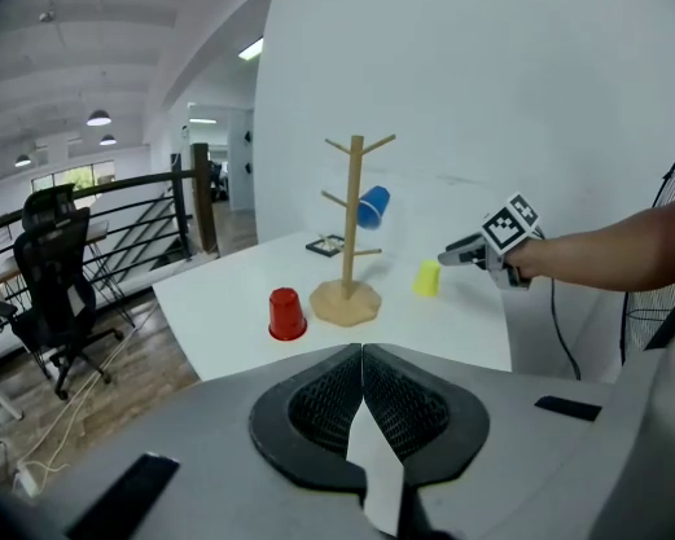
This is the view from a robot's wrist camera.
distance camera to the surface at (359, 393)	11 cm
further back: the surface at (358, 126) or the surface at (229, 122)	the surface at (229, 122)
depth of the surface at (395, 179)	56 cm
distant one of the surface at (327, 415), the surface at (211, 90)	the surface at (211, 90)
Euclidean the surface at (229, 122)–the surface at (211, 90)	78 cm
the surface at (490, 240) distance from viewpoint	27 cm
Euclidean the surface at (327, 415)–the surface at (490, 240)	33 cm
